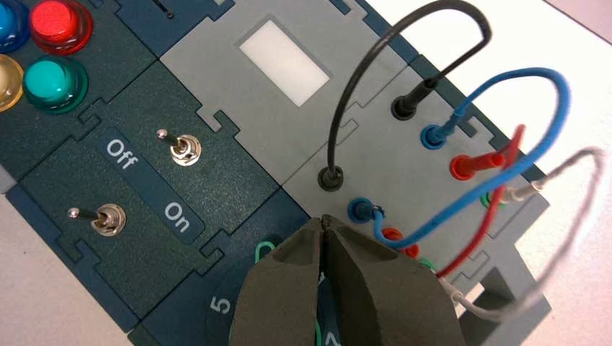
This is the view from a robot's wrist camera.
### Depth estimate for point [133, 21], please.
Estimated at 6.7 in.

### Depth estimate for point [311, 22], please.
It's 6.8 in away.

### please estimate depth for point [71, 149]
Its depth is about 6.4 in.

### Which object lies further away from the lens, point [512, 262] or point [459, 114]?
That would be point [512, 262].

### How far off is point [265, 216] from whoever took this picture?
About 6.4 in.

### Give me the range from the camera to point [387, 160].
6.6 in or so.

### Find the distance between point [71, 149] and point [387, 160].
Close to 6.7 in.

